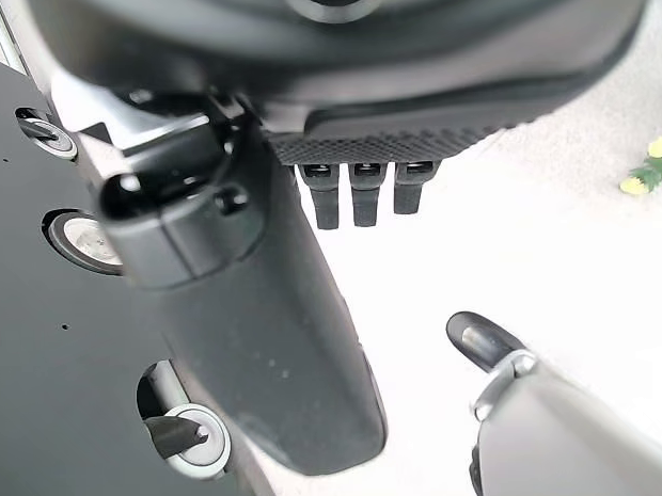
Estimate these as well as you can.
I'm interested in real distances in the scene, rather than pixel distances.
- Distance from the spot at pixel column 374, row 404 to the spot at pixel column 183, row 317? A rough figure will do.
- Close to 7cm.
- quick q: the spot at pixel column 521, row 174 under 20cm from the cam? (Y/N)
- N
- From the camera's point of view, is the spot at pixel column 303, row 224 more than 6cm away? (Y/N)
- Y
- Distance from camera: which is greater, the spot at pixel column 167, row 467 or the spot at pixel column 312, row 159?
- The spot at pixel column 167, row 467 is more distant.
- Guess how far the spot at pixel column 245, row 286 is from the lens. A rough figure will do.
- It's 6cm away.
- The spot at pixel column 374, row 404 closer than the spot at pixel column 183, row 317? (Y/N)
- N
